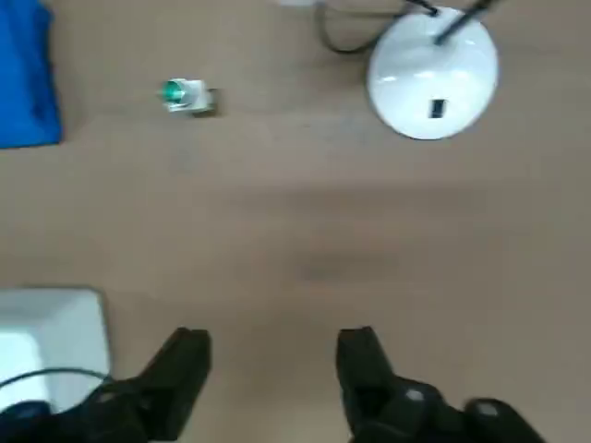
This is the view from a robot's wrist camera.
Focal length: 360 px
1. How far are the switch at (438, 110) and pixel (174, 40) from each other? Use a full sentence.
The real-world distance between the switch at (438, 110) and pixel (174, 40) is approximately 0.313 metres.
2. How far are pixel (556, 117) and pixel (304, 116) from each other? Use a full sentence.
The real-world distance between pixel (556, 117) and pixel (304, 116) is approximately 0.290 metres.
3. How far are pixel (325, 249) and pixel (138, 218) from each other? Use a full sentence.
The real-world distance between pixel (325, 249) and pixel (138, 218) is approximately 0.250 metres.
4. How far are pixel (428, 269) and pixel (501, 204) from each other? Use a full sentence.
The real-world distance between pixel (428, 269) and pixel (501, 204) is approximately 0.118 metres.
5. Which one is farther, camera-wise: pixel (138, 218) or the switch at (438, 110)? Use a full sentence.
Depth comparison of pixel (138, 218) and the switch at (438, 110): the farther is pixel (138, 218).
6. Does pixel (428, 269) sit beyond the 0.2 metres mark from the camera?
yes
